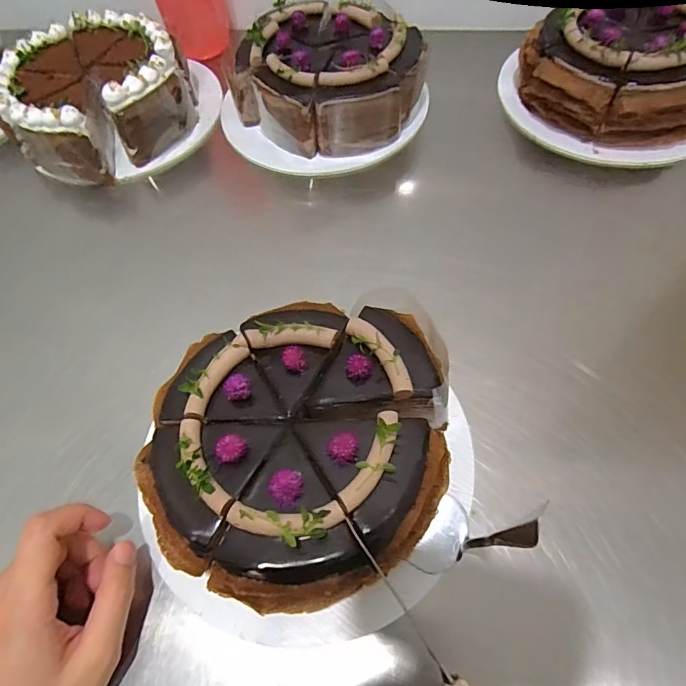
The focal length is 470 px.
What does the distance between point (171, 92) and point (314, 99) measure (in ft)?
0.47

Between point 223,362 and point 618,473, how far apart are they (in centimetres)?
38.2

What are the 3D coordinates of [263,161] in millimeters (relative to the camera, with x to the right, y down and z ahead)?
(-78, -176, 458)

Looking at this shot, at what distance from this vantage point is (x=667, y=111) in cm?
40.5

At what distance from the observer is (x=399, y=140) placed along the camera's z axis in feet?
1.50

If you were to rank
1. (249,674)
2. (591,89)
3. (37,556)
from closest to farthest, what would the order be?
(37,556)
(249,674)
(591,89)

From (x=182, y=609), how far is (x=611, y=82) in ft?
1.67

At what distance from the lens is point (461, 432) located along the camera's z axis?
31.1cm

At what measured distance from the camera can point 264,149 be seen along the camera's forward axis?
0.46 m

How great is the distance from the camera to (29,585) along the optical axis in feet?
0.72

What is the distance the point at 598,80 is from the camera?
0.41 m

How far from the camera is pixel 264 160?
1.506ft

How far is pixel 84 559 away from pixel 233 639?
3.76 inches

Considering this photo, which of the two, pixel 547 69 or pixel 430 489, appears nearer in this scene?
pixel 430 489

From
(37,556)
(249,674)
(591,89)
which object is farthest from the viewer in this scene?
(591,89)

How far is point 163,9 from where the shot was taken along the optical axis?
0.52 metres

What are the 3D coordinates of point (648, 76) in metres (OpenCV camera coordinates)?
(0.256, -0.223, 0.407)

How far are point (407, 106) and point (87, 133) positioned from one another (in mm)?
293

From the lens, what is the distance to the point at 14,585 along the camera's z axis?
0.717 feet

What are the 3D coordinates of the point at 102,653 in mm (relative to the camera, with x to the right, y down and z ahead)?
(-120, 154, 228)

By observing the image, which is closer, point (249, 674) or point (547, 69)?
point (249, 674)

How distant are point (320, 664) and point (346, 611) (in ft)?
0.10
